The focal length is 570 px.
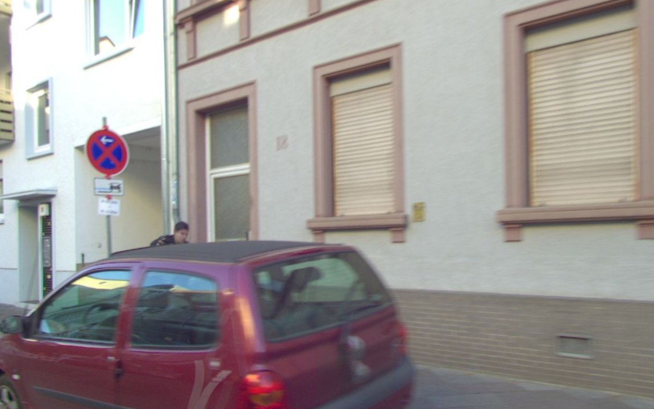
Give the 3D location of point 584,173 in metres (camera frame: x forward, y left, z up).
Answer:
(5.41, -2.39, 0.27)

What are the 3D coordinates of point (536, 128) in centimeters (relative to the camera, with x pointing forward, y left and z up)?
(572, -205, 72)

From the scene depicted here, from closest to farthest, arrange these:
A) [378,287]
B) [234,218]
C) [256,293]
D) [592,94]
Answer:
[378,287]
[256,293]
[592,94]
[234,218]

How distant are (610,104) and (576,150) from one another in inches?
18.7

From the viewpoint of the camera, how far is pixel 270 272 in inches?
114

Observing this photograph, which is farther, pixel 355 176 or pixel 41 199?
pixel 41 199

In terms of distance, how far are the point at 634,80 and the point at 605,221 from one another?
1.25 m

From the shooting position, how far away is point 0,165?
13.3 meters

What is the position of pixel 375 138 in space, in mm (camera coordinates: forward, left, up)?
(6842, -574, 754)

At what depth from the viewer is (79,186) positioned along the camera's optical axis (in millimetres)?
11082

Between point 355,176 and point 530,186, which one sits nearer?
point 530,186

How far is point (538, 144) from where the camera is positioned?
566 centimetres

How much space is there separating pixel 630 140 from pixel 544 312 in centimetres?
165

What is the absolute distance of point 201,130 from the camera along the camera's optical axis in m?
8.83

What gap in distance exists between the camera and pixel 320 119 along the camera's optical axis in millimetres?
7192

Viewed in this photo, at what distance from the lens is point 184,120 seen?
8.88 meters

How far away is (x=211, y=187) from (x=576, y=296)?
5.59 meters

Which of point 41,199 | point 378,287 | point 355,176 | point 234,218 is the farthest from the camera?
point 41,199

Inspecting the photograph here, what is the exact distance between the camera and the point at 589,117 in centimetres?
546

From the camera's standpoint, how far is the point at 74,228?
1098 cm

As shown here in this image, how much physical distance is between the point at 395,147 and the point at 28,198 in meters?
9.24

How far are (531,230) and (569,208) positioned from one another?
0.42m
